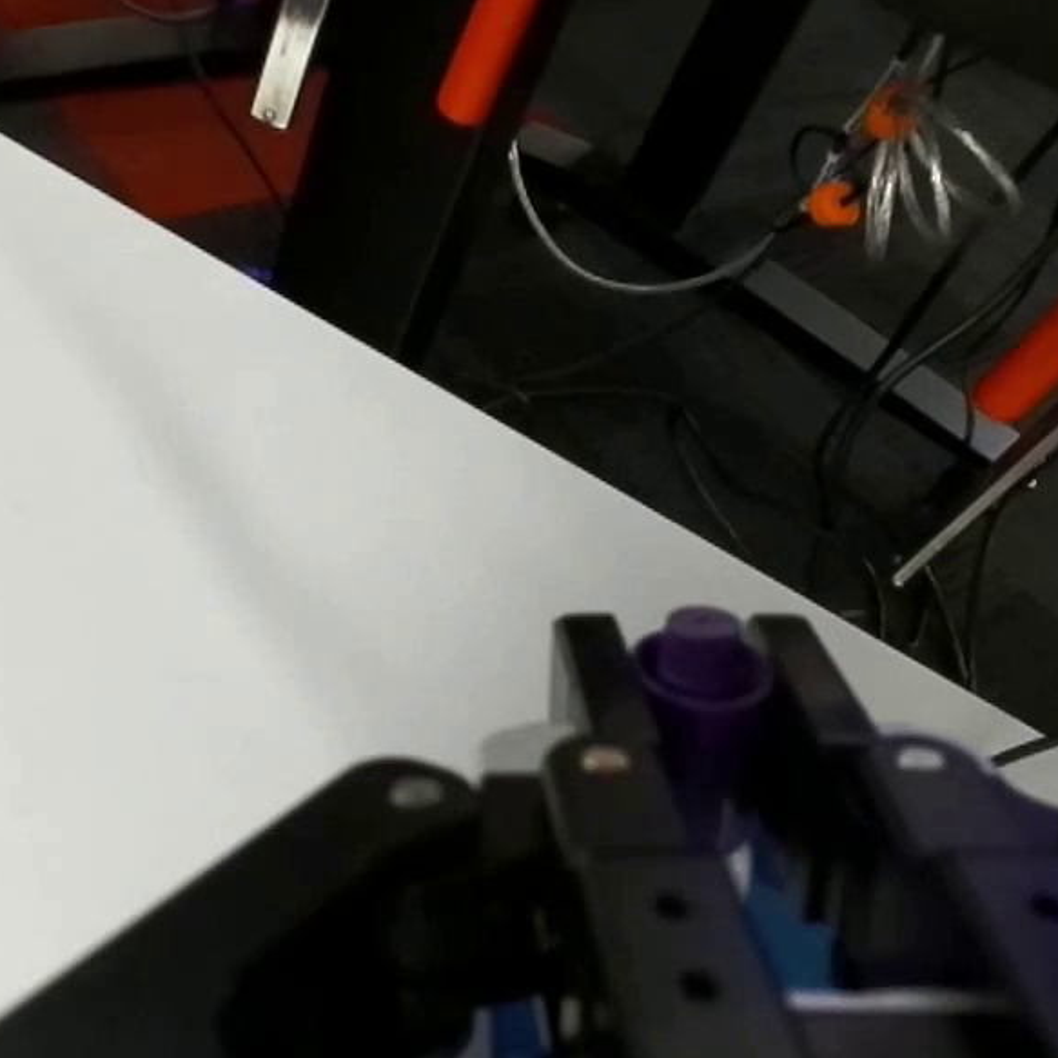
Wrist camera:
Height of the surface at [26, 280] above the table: 0.000 m.
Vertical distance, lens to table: 0.227 m.
